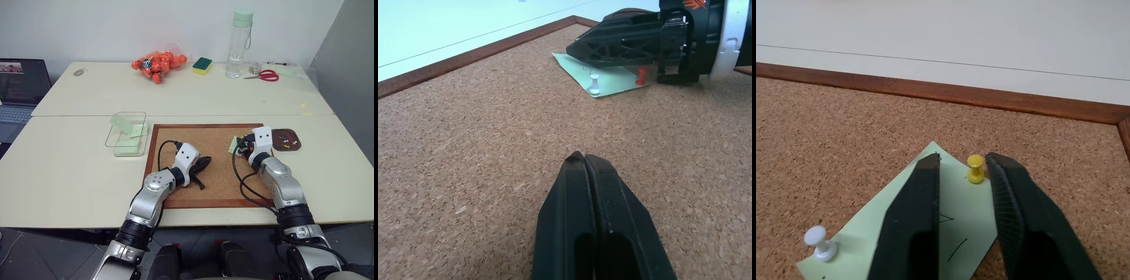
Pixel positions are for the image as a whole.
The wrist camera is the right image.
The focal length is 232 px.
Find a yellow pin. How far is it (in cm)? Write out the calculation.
Location: (976, 168)
Endpoints: (975, 154), (976, 184)
Apparent size = √((976 - 975)² + (184 - 154)²) = 30 px
Real size ≈ 1.4 cm
Distance = focal length × real size / apparent size = 232 × 1.4 / 30 = 10.8 cm
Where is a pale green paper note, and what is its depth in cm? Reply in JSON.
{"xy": [960, 218], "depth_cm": 9.2}
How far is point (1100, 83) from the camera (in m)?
0.176
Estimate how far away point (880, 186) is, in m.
0.105
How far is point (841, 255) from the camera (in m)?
0.084
